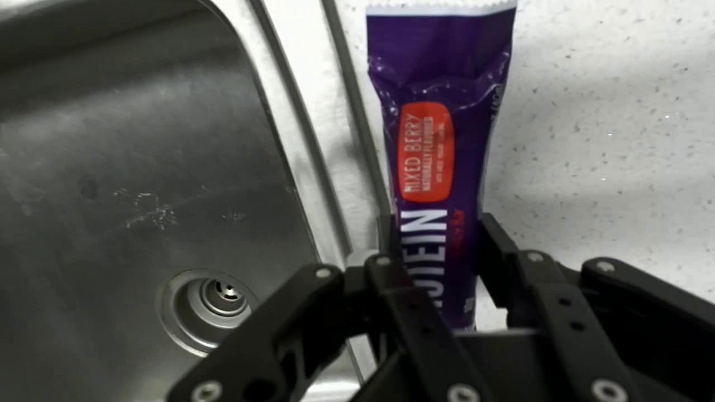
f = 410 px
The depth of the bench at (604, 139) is 22 centimetres.
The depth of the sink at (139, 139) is 37 centimetres.
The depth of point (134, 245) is 41 centimetres.
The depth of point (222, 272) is 42 centimetres.
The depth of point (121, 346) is 46 centimetres.
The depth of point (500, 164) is 22 centimetres.
